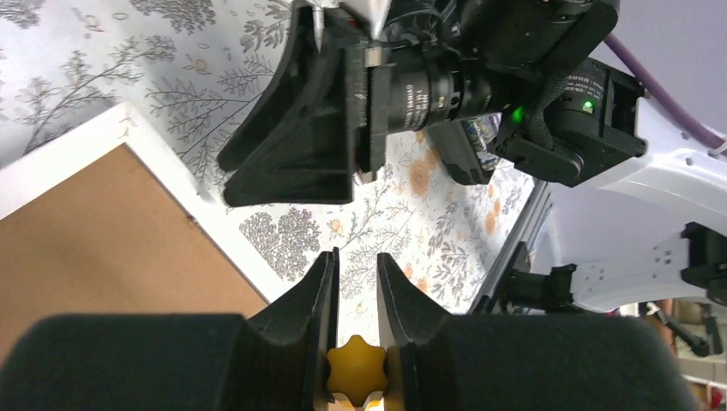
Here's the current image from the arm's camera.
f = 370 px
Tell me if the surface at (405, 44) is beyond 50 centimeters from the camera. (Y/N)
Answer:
N
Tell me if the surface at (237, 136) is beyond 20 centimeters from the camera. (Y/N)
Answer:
Y
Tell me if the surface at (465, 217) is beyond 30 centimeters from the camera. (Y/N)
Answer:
Y
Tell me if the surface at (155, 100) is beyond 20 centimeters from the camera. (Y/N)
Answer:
Y
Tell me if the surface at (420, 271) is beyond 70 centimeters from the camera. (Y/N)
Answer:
N
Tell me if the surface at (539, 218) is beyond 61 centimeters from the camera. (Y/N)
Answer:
Y
